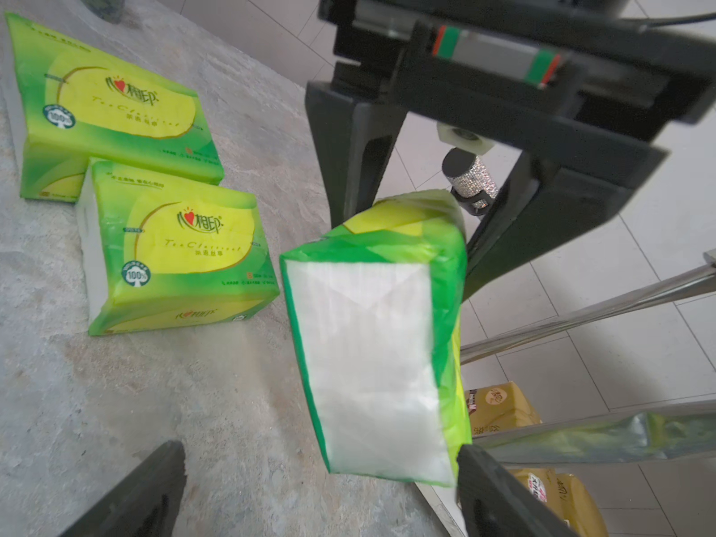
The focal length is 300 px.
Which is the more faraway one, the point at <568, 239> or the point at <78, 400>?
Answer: the point at <78, 400>
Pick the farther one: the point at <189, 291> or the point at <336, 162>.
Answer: the point at <189, 291>
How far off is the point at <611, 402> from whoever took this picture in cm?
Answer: 55.5 centimeters
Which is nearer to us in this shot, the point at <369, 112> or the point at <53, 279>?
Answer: the point at <369, 112>
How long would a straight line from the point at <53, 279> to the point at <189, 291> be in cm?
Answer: 9.7 centimeters
